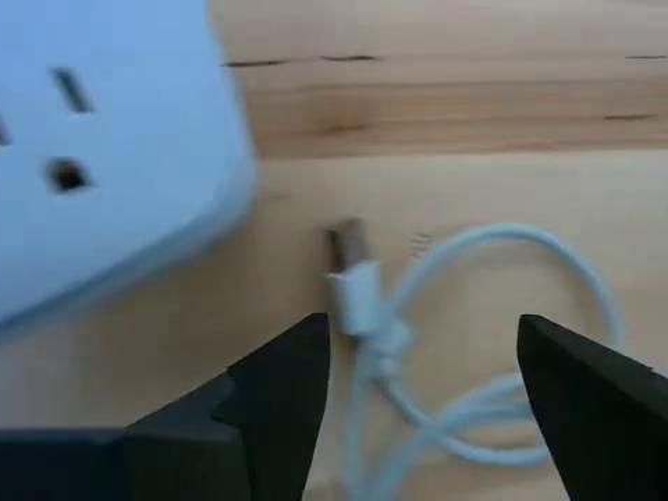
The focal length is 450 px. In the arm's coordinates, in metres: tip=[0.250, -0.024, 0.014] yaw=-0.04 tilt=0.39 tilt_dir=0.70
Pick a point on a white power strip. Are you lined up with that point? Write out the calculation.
White power strip: at (74, 153)
Going straight down, the gripper lands at: (398, 315)
Error right in the image ≈ -0.067 m
Error up in the image ≈ 0.038 m
Image right, in the arm's axes = (cos(yaw), sin(yaw)) = (cos(-0.04), sin(-0.04)) = (0.999, -0.040)
Image up, in the arm's axes = (-sin(yaw), cos(yaw)) = (0.040, 0.999)
Move = error right × image right + error up × image up = -0.067 × (0.999, -0.040) + 0.038 × (0.040, 0.999) = (-0.065, 0.041) m
New position = tip + move = (0.250, -0.024) + (-0.065, 0.041) = (0.185, 0.017) m
Distance to move = √((-0.065)² + 0.041²) = 0.077 m
Lined up (within 0.02 m)? 0.077 ≥ 0.02, so no
